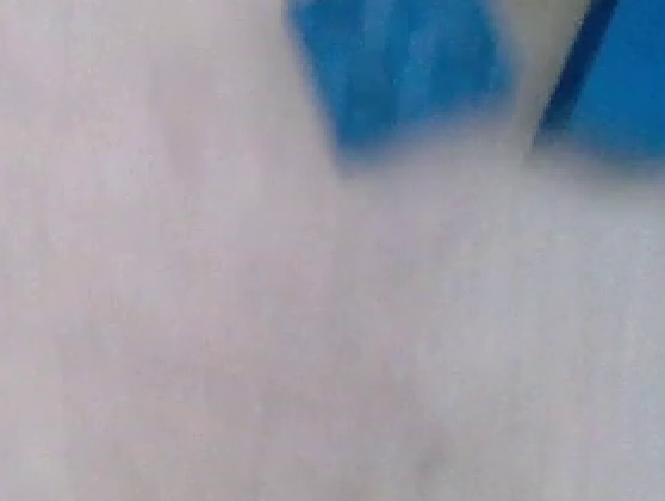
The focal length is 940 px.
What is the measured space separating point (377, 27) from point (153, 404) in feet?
0.271

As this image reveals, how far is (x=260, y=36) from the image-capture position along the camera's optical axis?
0.185 m

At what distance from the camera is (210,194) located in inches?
7.25

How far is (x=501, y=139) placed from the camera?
184 mm

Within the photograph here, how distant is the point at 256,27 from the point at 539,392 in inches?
3.45

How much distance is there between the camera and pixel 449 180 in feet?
0.603

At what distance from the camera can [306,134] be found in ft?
0.604

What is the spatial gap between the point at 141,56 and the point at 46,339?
0.198 feet

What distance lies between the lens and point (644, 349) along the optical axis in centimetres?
18.3

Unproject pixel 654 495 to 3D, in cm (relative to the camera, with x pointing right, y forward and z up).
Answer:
(5.8, 18.2, -4.5)

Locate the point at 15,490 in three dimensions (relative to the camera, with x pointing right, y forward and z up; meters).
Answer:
(-0.065, 0.183, -0.049)

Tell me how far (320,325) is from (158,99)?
0.055 m

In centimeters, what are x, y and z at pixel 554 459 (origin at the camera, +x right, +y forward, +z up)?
(4.0, 18.2, -3.9)

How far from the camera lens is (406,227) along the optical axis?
0.184m

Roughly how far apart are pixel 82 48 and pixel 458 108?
0.247 feet

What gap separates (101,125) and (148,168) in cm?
1.3

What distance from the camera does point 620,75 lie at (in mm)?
152

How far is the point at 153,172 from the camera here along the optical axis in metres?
0.184
